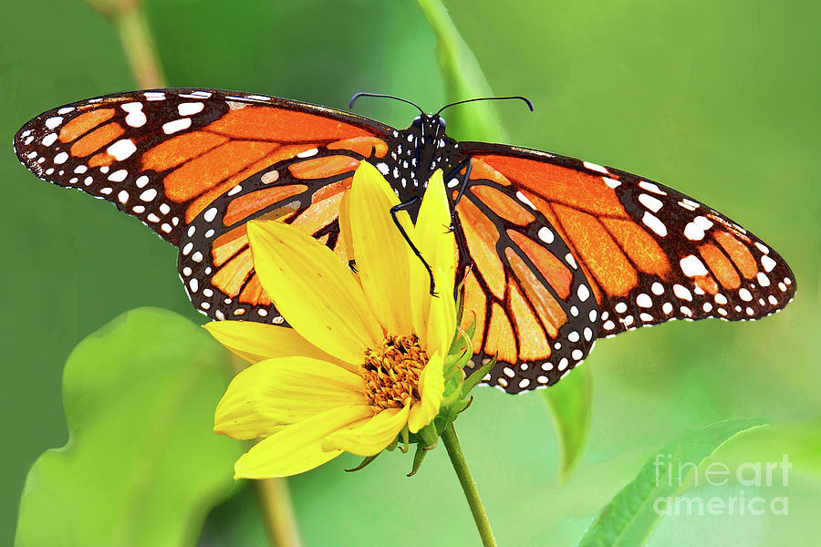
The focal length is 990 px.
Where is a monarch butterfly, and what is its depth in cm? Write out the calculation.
Position in the image: (502, 198)
Opposite edges: (15, 138), (792, 296)
Size in the image = √((792 - 15)² + (296 - 138)²) = 793 px
Real size ≈ 10.7 cm
Distance = focal length × real size / size in the image = 990 × 10.7 / 793 = 13.4 cm
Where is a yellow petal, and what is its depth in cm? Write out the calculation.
Position in the image: (441, 266)
Opposite edges: (433, 352), (435, 171)
Size in the image = √((435 - 433)² + (352 - 171)²) = 181 px
Real size ≈ 1.9 cm
Distance = focal length × real size / size in the image = 990 × 1.9 / 181 = 10.4 cm
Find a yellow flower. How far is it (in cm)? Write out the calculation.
Position in the image: (342, 334)
Opposite edges: (263, 476), (438, 172)
Size in the image = √((438 - 263)² + (476 - 172)²) = 351 px
Real size ≈ 4.0 cm
Distance = focal length × real size / size in the image = 990 × 4.0 / 351 = 11.3 cm
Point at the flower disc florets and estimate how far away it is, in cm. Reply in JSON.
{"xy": [394, 372], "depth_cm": 11.3}
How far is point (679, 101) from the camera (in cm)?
19.4
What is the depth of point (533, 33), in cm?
19.6
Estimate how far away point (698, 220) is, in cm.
12.3
